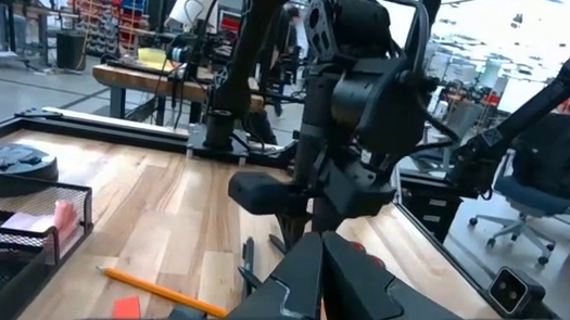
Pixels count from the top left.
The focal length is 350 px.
> Seen from the wrist camera, if the pencil at (111,272) were carried over to a box held by the gripper, which way would the pencil at (111,272) move, right or left?
Right
> If this photo were cropped to just its right half, would most of the organizer at (7,263) survive the crop?
No
> If the gripper needs to reach the pencil at (111,272), does it go right or left from the camera's viewpoint?
Left
